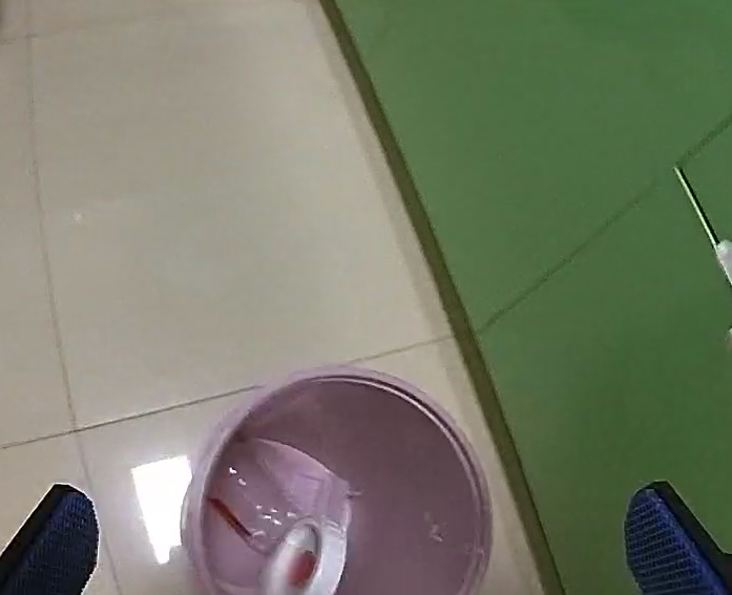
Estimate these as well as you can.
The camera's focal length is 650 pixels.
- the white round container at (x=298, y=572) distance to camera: 0.52 m
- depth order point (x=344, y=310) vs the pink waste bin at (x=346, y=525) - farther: point (x=344, y=310)
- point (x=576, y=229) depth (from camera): 0.53 m
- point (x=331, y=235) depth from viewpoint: 0.80 m
